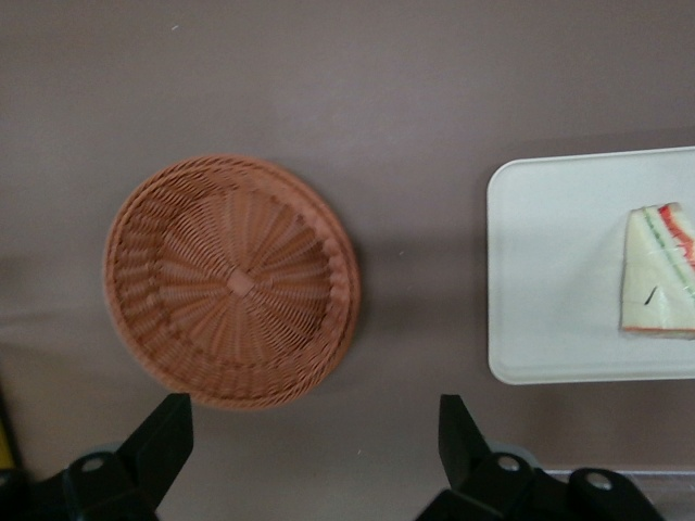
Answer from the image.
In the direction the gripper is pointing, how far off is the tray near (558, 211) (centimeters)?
The tray near (558, 211) is 31.7 cm ahead.
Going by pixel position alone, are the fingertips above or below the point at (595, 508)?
The fingertips appear above the point at (595, 508) in the photo.
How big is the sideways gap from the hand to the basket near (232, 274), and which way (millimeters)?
Maybe 127 mm left.
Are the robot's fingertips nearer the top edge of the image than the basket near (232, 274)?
No.
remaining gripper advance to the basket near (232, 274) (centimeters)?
Around 34.5 cm to go.
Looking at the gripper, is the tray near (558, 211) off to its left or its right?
Right, no doubt.
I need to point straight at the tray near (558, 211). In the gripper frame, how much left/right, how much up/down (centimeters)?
Move the gripper 24.6 cm right and 6.2 cm up.
